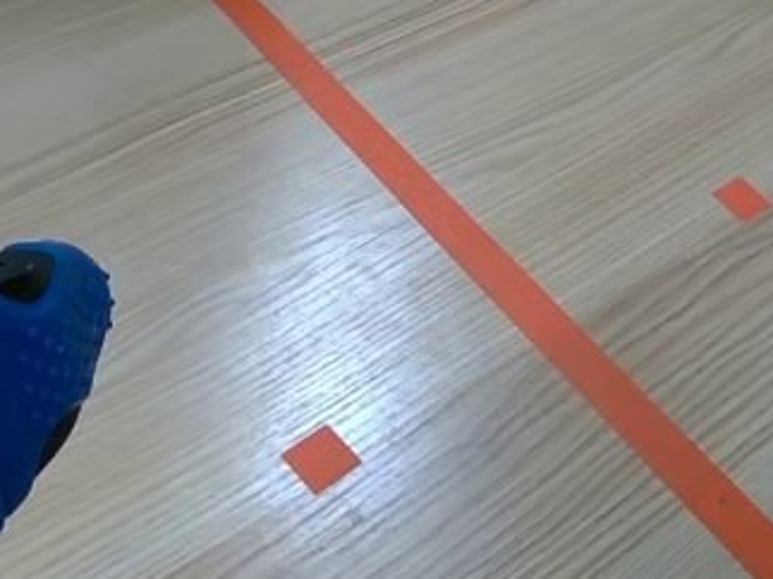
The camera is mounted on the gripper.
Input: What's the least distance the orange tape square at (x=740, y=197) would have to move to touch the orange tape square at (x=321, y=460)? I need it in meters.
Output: about 0.185m
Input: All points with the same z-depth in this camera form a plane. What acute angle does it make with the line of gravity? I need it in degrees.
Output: about 56°
